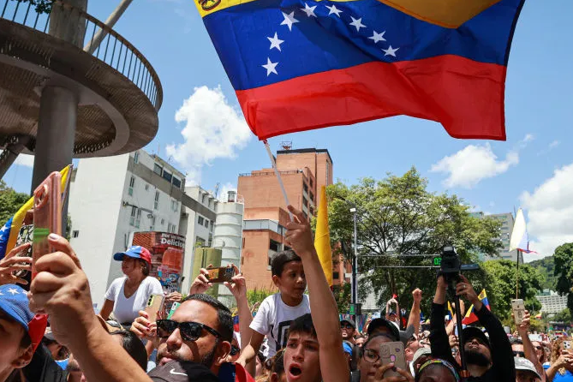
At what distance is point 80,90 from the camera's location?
12233mm

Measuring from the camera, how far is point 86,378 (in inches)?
44.4

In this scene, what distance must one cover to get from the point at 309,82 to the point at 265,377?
2.43 meters

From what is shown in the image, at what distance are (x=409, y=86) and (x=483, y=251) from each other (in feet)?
91.0

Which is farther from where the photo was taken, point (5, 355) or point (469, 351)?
point (469, 351)

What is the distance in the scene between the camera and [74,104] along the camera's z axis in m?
12.3

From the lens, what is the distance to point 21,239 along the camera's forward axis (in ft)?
11.0

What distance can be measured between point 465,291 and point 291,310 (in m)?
1.46

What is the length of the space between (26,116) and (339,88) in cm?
1288

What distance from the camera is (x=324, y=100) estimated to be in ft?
13.5

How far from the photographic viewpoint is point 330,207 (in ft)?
103

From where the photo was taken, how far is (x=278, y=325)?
3.93 m

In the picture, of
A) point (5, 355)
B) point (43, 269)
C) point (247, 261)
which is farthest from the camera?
point (247, 261)

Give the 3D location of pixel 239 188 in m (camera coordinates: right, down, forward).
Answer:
(-5.90, -0.38, 63.20)

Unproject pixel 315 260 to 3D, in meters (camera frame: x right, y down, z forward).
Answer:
(0.15, 0.35, 2.37)

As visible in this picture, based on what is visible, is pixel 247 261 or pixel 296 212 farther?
pixel 247 261

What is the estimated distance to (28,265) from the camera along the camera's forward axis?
2.78 meters

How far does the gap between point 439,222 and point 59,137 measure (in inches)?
882

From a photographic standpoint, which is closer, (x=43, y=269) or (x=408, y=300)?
(x=43, y=269)

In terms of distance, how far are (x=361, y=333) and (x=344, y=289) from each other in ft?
91.6

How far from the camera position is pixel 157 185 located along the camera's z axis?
47.2 m

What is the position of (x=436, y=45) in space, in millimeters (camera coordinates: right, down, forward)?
(1315, -1270, 4088)

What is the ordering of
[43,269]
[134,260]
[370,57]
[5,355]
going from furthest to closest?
[134,260]
[370,57]
[5,355]
[43,269]
